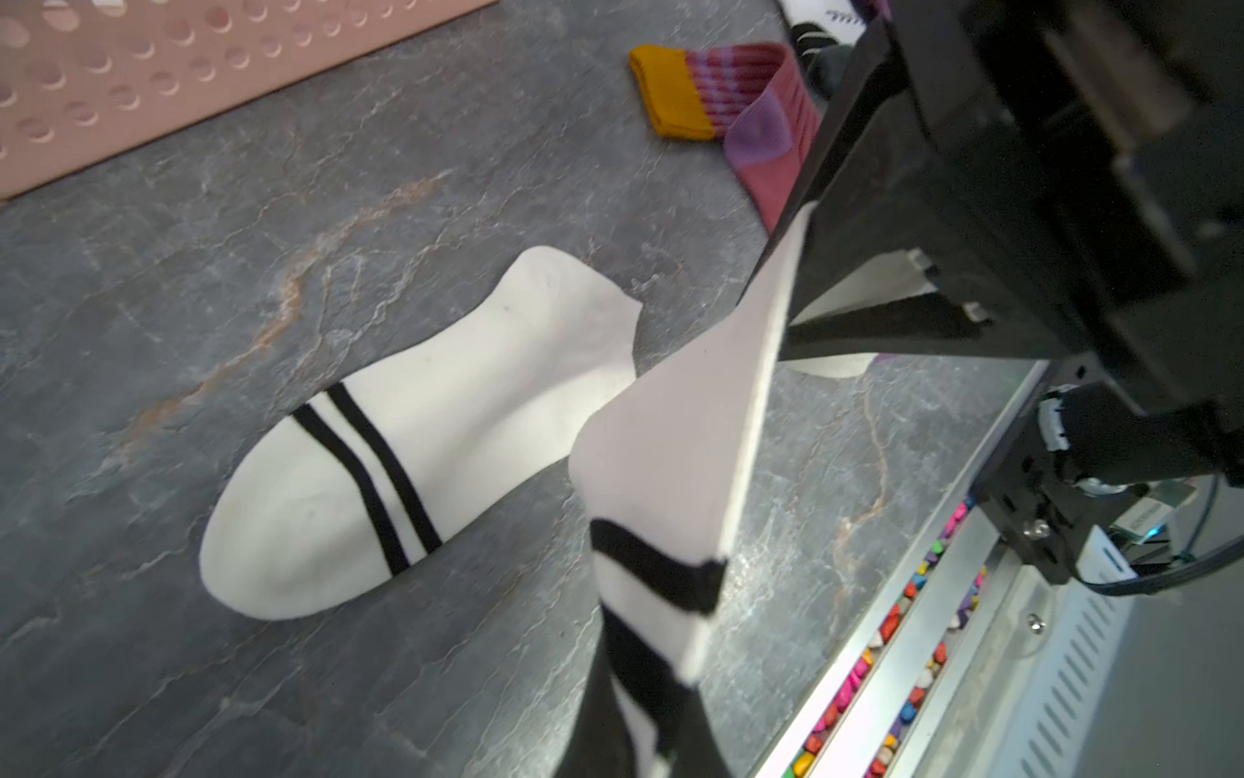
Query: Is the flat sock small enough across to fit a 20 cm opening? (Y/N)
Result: Y
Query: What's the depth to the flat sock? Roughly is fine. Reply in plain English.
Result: Somewhere near 19 cm.
